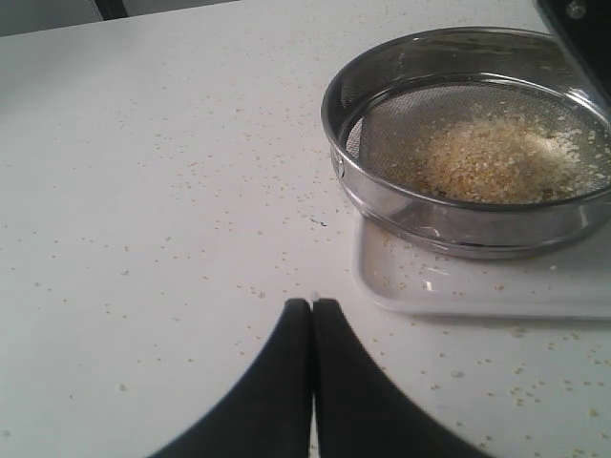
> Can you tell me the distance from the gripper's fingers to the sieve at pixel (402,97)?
approximately 0.304 m
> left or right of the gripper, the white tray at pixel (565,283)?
right
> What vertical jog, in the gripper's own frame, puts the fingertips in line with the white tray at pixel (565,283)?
0.060 m down
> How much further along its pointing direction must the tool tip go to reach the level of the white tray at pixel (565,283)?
approximately 0.131 m
